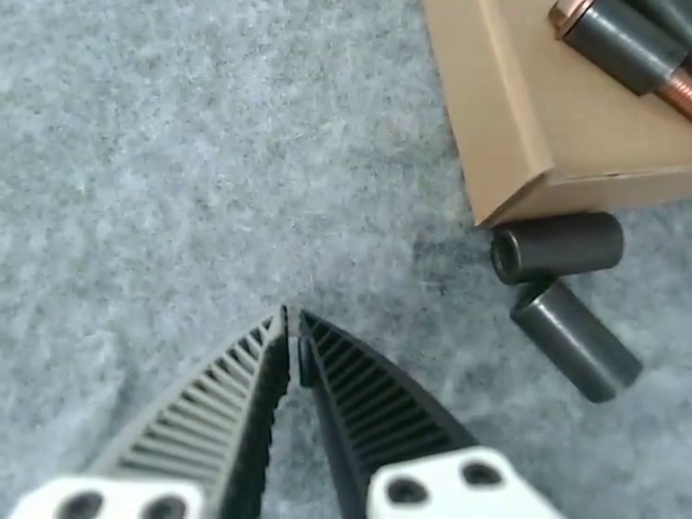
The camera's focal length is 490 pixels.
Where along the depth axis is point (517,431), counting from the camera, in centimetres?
13.2
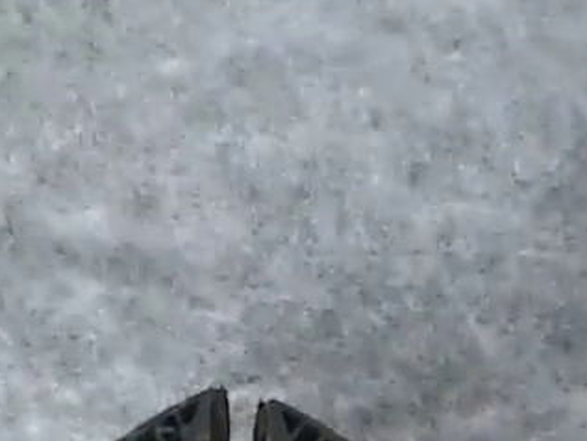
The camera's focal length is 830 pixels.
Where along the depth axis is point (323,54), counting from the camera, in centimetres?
14.9
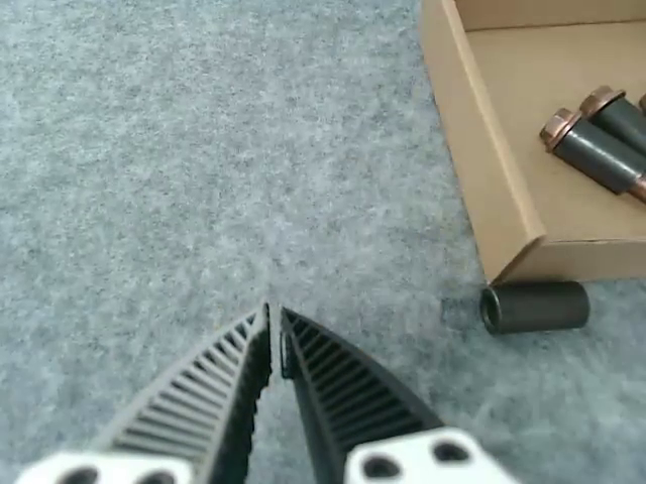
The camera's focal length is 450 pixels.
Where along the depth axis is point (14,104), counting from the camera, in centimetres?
21.1
